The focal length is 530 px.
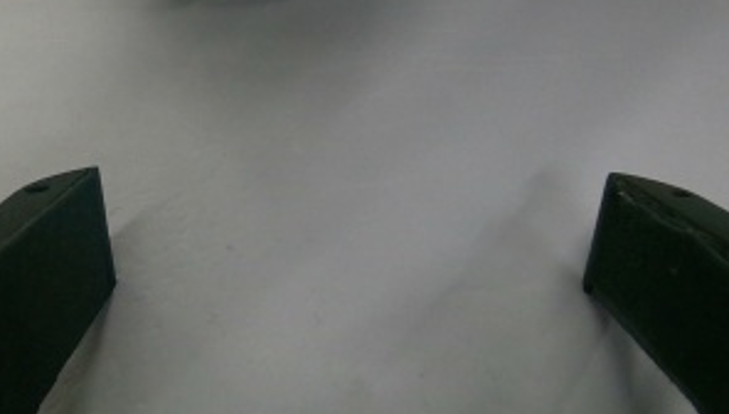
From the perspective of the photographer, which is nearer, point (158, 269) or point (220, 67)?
point (158, 269)

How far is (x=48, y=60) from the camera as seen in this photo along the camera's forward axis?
4.35 inches

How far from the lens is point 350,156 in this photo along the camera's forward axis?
0.355ft

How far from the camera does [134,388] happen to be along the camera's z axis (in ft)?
0.277

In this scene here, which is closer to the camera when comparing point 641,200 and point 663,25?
point 641,200

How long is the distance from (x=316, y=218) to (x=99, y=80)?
0.186ft

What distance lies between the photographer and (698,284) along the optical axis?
7.1cm

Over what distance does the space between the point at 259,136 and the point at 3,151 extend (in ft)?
0.169

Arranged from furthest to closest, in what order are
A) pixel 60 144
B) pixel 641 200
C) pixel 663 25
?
pixel 663 25 > pixel 60 144 > pixel 641 200

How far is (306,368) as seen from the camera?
3.50 inches

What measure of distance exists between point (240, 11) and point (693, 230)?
0.099 m

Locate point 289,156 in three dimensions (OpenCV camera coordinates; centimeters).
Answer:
(-1.5, -1.0, 10.7)

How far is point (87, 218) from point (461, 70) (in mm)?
83

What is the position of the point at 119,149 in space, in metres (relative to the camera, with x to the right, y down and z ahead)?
(-0.049, -0.012, 0.103)

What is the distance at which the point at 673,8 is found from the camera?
136 mm

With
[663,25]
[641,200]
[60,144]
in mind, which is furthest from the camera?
[663,25]

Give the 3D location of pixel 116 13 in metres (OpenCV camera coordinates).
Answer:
(-0.057, -0.045, 0.118)

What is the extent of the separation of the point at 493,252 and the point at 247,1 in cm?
8.0

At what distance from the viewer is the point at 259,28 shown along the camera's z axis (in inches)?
4.72

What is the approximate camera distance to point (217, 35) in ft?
0.386

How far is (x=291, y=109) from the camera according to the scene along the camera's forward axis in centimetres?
11.1

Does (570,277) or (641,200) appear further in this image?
(570,277)

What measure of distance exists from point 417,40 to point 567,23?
0.037 meters
